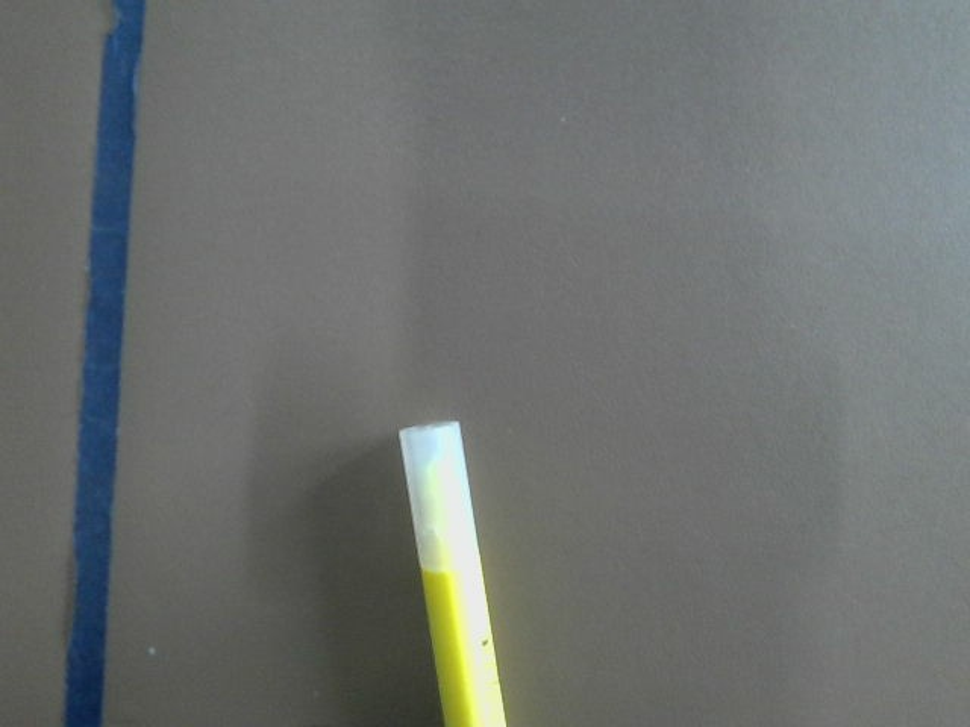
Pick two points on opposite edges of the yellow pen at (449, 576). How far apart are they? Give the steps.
Physical size ≈ 1.5 cm
Edges: (423, 581), (481, 572)
Apparent size = √((481 − 423)² + (581 − 572)²) = 59 px
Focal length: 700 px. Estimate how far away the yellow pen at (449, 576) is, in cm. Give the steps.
Depth = focal length × physical size / apparent size = 700 × 1.5 / 59 = 17.8 cm
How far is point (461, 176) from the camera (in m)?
0.187
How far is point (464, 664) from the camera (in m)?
0.175
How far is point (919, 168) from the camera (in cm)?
19.3
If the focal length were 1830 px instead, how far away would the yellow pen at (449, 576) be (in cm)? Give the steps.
Depth = focal length × physical size / apparent size = 1830 × 1.5 / 59 = 46.5 cm
